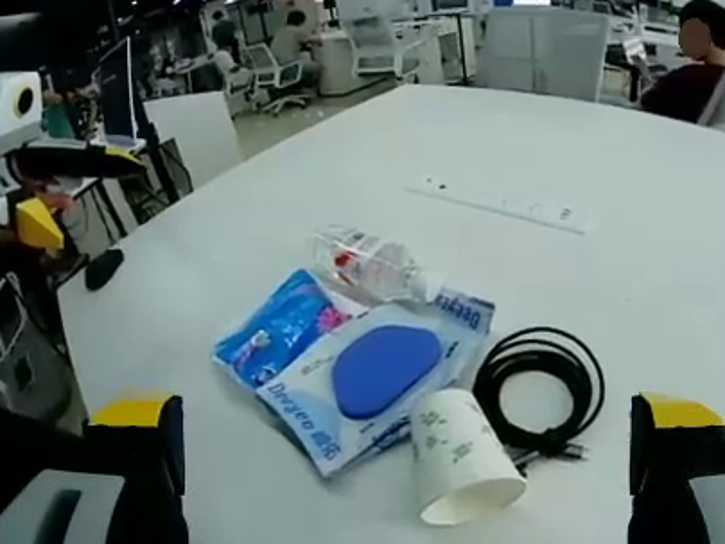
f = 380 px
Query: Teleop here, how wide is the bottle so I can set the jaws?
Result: 60 mm
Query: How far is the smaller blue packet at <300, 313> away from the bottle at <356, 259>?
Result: 84 mm
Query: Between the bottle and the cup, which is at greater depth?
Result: The bottle
